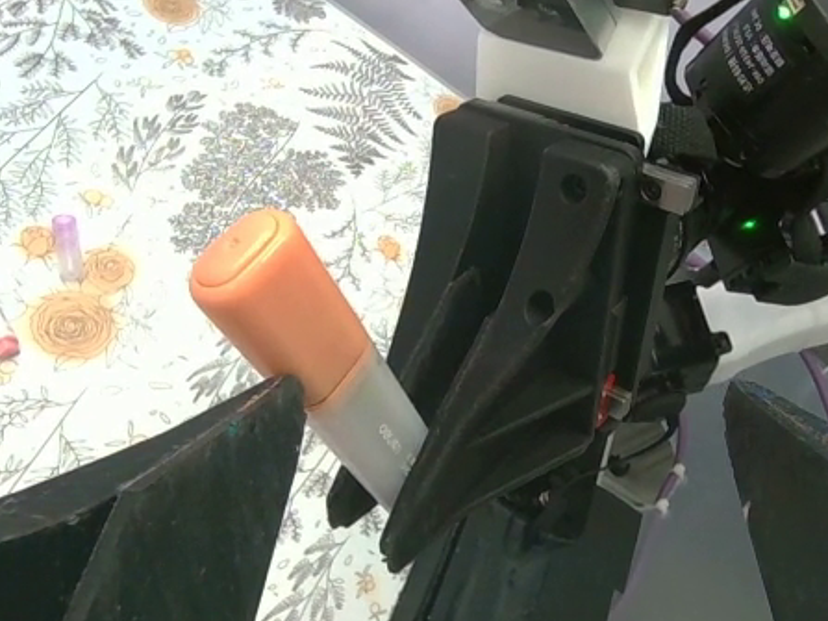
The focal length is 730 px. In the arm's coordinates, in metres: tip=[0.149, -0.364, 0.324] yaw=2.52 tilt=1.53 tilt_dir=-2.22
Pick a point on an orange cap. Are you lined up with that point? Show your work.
Orange cap: pixel (263, 286)
Going straight down, the gripper lands at: (397, 493)
Error right in the image ~ -0.053 m
Error up in the image ~ 0.007 m
Image right, in the arm's axes = (cos(yaw), sin(yaw)) = (cos(2.52), sin(2.52)) = (-0.813, 0.582)
Image up, in the arm's axes = (-sin(yaw), cos(yaw)) = (-0.582, -0.813)
Move = error right * image right + error up * image up = -0.053 * (-0.813, 0.582) + 0.007 * (-0.582, -0.813) = (0.039, -0.037) m
New position = tip + move = (0.149, -0.364) + (0.039, -0.037) = (0.188, -0.401) m
Length of the move = sqrt(0.039**2 + (-0.037)**2) = 0.054 m
Lined up (within 0.02 m)? 0.054 >= 0.02, so no
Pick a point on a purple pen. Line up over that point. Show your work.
Purple pen: pixel (65, 234)
Going straight down, the gripper lands at: (397, 493)
Error right in the image ~ -0.135 m
Error up in the image ~ 0.205 m
Image right, in the arm's axes = (cos(yaw), sin(yaw)) = (cos(2.52), sin(2.52)) = (-0.813, 0.582)
Image up, in the arm's axes = (-sin(yaw), cos(yaw)) = (-0.582, -0.813)
Move = error right * image right + error up * image up = -0.135 * (-0.813, 0.582) + 0.205 * (-0.582, -0.813) = (-0.010, -0.245) m
New position = tip + move = (0.149, -0.364) + (-0.010, -0.245) = (0.139, -0.609) m
Length of the move = sqrt((-0.010)**2 + (-0.245)**2) = 0.245 m
Lined up already (within 0.02 m)? 0.245 >= 0.02, so no
